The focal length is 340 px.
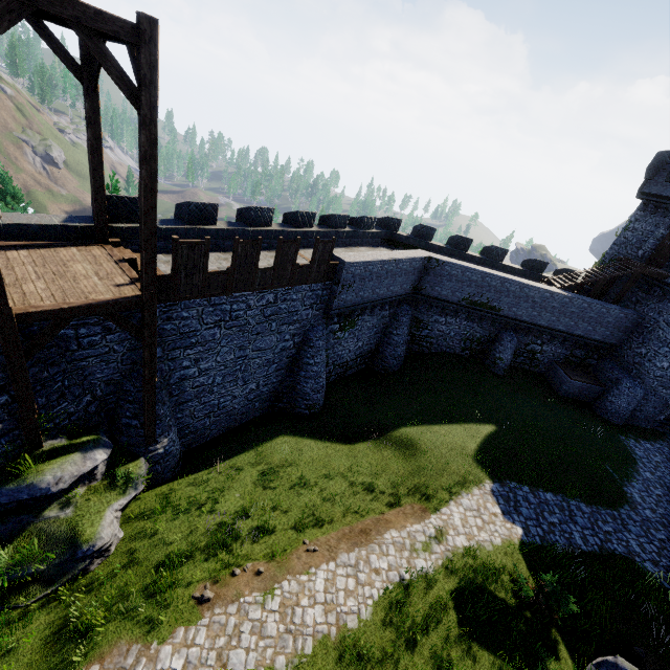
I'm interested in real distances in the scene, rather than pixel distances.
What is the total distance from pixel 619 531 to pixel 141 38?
23502 mm

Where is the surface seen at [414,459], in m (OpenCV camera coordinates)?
(3.92, 6.15, 16.61)

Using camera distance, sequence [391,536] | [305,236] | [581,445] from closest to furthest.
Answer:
[391,536] < [305,236] < [581,445]

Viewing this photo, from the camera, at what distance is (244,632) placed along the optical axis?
871 centimetres

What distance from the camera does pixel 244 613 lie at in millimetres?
9062

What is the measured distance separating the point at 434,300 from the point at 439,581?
16386mm

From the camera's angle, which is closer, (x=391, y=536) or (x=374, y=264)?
(x=391, y=536)

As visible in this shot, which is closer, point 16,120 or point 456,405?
point 456,405

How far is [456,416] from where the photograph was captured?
777 inches

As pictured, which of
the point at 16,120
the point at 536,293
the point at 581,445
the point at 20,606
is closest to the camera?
the point at 20,606

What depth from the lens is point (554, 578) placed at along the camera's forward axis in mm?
11531

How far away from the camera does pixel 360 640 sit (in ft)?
30.2

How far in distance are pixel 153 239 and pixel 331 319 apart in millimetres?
10752

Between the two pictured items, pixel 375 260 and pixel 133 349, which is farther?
pixel 375 260

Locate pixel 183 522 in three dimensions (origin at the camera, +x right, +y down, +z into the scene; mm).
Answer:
(-5193, 6451, 11500)

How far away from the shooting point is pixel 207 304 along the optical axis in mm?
12180

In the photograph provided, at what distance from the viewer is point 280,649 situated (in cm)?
860

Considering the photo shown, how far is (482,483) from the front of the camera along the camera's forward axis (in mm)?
15438

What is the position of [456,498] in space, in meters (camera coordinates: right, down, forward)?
(5.24, 7.04, 14.39)

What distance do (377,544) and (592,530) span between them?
10275 mm

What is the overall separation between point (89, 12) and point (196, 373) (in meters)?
10.7

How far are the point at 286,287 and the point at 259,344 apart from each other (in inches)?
117

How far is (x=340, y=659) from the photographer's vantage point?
8766 millimetres
